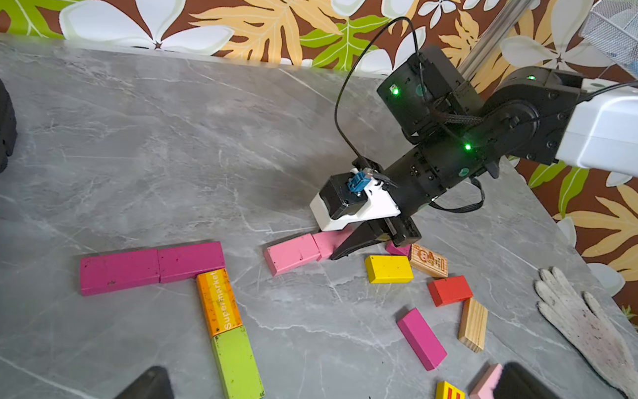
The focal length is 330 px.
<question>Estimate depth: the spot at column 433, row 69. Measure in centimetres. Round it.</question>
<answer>About 31cm.</answer>
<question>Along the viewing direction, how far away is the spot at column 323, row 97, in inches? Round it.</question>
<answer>About 24in.</answer>
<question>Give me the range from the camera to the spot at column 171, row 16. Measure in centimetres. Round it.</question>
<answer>About 50cm.</answer>
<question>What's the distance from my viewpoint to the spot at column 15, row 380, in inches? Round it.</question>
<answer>About 10in.</answer>
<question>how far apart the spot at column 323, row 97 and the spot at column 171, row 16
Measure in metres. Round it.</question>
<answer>About 0.26m.</answer>
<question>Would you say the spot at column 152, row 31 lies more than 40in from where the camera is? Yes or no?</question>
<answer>No.</answer>
